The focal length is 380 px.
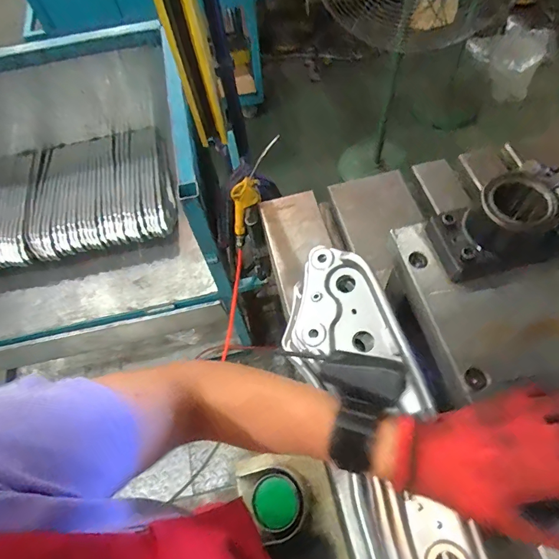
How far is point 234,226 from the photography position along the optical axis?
30.13 inches

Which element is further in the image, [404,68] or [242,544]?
[404,68]

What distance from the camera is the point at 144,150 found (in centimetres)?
121.4

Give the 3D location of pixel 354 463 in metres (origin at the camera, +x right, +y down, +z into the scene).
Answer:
(0.058, 0.144, 0.302)

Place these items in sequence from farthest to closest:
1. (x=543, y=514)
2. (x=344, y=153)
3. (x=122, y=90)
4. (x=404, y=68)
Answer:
(x=344, y=153)
(x=404, y=68)
(x=122, y=90)
(x=543, y=514)

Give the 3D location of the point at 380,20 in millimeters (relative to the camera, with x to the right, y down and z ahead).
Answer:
(441, -1127, 1677)

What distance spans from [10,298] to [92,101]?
578 mm

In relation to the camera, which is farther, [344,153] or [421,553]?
[344,153]

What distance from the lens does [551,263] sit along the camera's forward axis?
0.403 metres

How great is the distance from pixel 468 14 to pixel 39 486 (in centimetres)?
245.1

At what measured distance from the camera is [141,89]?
1.018 m

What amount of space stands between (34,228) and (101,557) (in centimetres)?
111.0

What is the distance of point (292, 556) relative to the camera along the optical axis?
523mm

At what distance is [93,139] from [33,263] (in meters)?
0.399

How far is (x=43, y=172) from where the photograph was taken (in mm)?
1062

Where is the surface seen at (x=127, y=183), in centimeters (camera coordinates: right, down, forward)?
(-41.1, -26.1, 104.1)

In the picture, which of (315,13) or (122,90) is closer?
(122,90)

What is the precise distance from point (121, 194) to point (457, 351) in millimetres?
939

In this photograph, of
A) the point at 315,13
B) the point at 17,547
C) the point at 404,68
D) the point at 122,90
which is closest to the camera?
the point at 17,547

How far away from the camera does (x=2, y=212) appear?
1113mm

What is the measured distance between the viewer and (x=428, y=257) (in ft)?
1.379

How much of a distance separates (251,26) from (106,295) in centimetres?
115.8

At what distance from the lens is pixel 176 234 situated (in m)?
1.045
